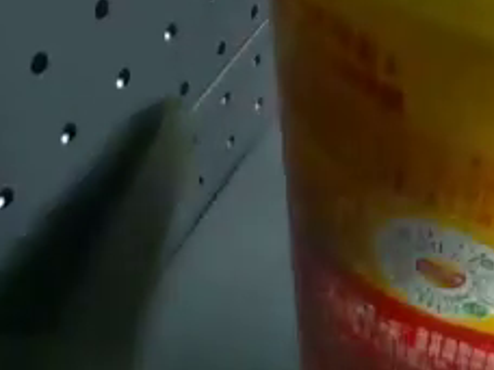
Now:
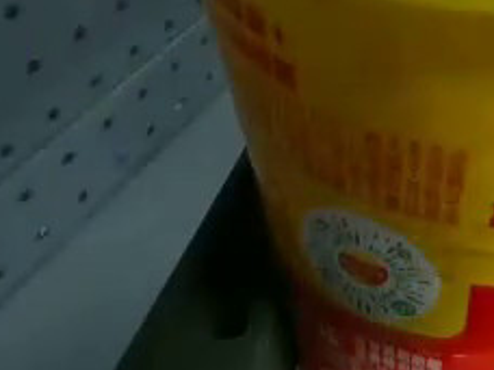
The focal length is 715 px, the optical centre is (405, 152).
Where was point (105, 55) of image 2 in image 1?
[148, 97]
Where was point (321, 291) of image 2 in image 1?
on the gripper
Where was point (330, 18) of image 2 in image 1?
on the gripper
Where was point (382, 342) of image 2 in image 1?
on the gripper
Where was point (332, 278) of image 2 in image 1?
on the gripper
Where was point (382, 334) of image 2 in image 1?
on the gripper
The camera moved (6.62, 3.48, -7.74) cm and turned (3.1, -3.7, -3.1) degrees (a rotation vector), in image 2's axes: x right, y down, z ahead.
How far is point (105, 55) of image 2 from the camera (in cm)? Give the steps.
Match in image 1: (148, 97)
Lens distortion: small
Without the rotation = (148, 97) rotated by (-3.1, 3.7, 3.1) degrees = (202, 124)
Parallax in x = 202 − 105 = 97 px
Pixels from centre = 202 − 405 = -203 px
Depth = (focal length × move right − pixels from centre × move ahead) ÷ parallax = (715 × 6.62 − (-203) × (-7.74)) ÷ 97 = (4733.3 − 1571.22) ÷ 97 = 3162.08 ÷ 97 = 32.6 cm
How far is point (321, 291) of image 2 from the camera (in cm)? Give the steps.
Match in image 1: it moves with the camera, so can't triangulate
Depth by eye ≈ 8.0 cm
